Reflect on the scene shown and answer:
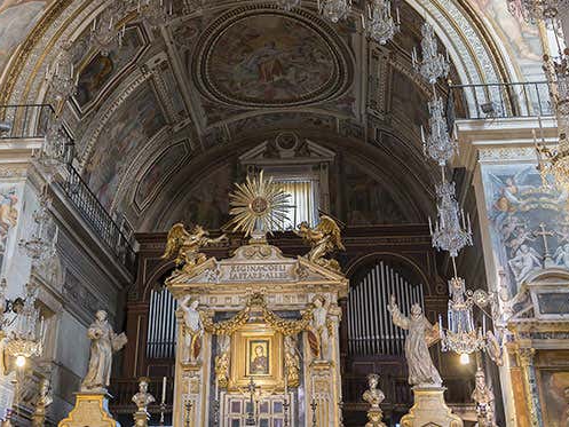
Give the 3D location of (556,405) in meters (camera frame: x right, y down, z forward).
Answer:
(3.47, 2.46, 9.70)

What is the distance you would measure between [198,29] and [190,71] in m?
1.32

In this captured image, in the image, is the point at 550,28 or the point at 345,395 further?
the point at 345,395

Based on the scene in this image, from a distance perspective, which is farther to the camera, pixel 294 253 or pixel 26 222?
pixel 294 253

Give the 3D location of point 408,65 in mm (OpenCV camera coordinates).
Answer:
(2401, -2883, 14676)

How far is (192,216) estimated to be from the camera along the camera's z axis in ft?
66.2

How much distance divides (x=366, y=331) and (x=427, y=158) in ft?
13.3

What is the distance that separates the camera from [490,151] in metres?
11.7

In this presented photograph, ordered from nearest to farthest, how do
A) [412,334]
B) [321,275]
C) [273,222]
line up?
[412,334] → [321,275] → [273,222]

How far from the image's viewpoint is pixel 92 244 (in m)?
15.1

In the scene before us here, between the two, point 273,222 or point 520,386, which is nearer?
point 520,386

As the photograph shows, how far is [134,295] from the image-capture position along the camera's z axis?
17231 millimetres

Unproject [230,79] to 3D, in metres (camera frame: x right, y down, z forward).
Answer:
(-1.29, -3.19, 17.71)

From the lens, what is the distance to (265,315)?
1369cm

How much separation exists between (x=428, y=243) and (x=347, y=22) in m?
5.58

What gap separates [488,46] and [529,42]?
65cm

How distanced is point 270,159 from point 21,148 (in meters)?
8.62

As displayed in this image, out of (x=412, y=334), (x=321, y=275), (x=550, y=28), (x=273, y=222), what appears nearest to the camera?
(x=550, y=28)

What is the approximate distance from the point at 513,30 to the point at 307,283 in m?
5.67

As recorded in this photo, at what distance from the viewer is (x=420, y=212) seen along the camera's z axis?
18.8 metres

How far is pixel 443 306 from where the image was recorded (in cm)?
1663

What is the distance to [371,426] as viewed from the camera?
11593mm

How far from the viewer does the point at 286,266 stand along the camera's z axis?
14.2m
